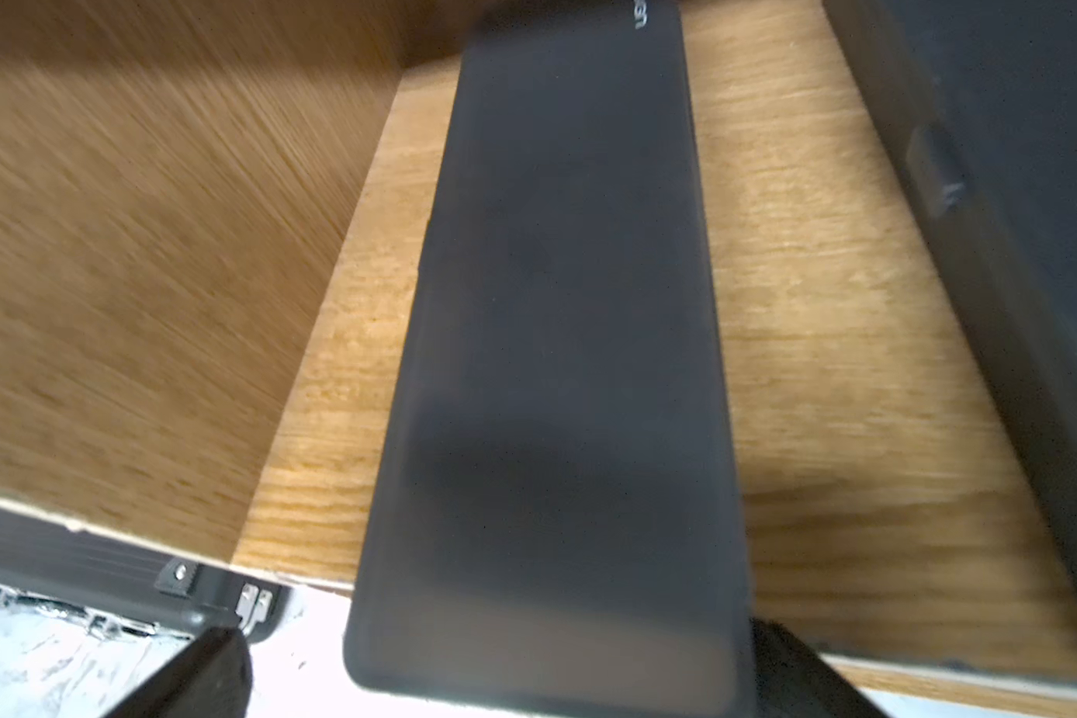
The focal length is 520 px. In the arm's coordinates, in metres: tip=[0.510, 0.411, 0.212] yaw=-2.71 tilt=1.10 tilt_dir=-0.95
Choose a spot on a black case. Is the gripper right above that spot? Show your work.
Black case: pixel (560, 343)
Where the gripper would land: (524, 661)
Offset right in the image ≈ 0.017 m
Offset up in the image ≈ 0.057 m
Image right, in the arm's axes = (cos(yaw), sin(yaw)) = (cos(-2.71), sin(-2.71)) = (-0.908, -0.418)
Image up, in the arm's axes = (-sin(yaw), cos(yaw)) = (0.418, -0.908)
Move = offset right × image right + offset up × image up = 0.017 × (-0.908, -0.418) + 0.057 × (0.418, -0.908) = (0.008, -0.059) m
Target = tip + move = (0.510, 0.411) + (0.008, -0.059) = (0.518, 0.352) m
Length of the move = √(0.008² + (-0.059)²) = 0.060 m
Lined up (within 0.02 m)? 0.060 ≥ 0.02, so no
